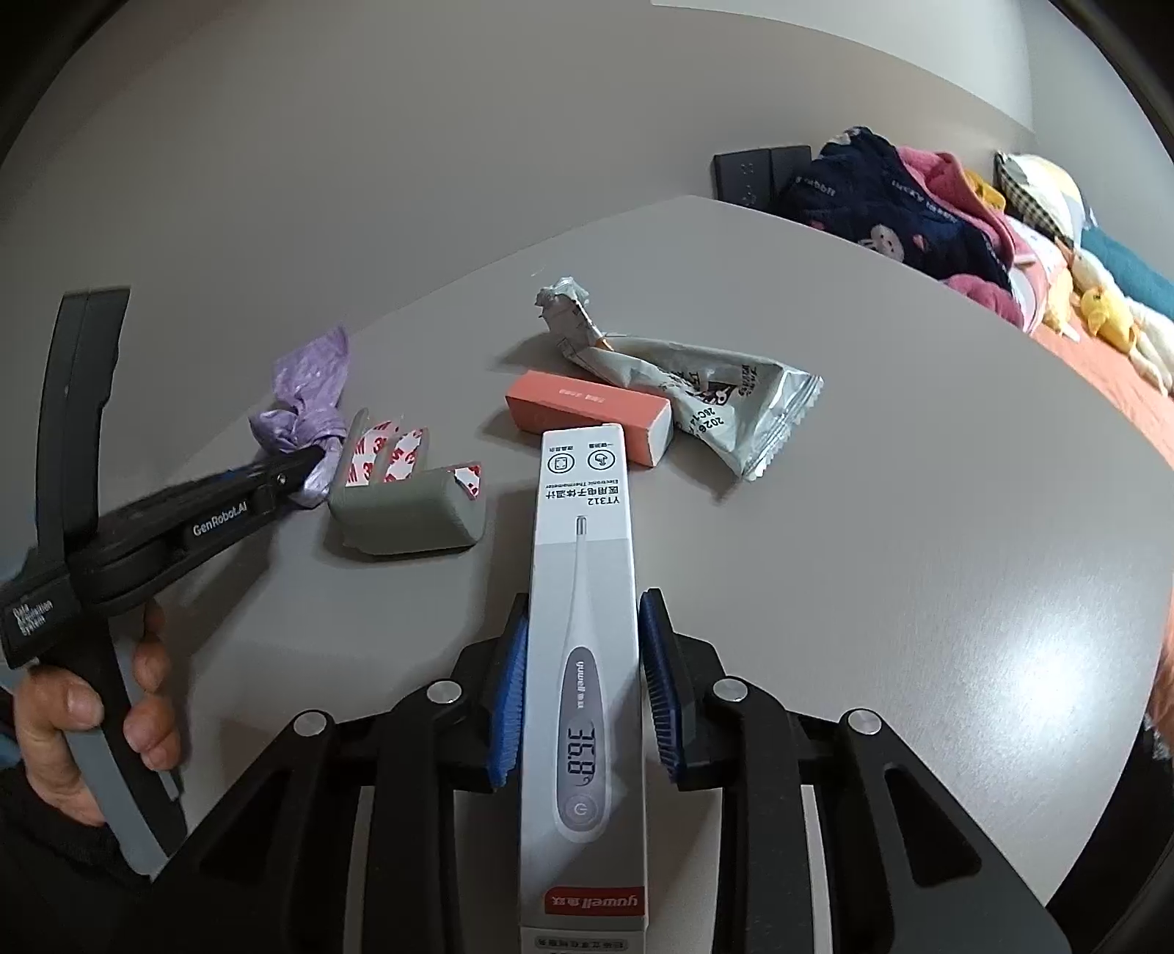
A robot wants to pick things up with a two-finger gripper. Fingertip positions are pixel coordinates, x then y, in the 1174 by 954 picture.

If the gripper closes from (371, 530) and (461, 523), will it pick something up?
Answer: No

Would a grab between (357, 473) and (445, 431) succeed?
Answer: Yes

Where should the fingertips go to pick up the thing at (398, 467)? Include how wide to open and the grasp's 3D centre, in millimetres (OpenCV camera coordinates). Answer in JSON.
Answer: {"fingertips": [[331, 558], [454, 461]], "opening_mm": 66, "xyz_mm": [-80, 6, 169]}

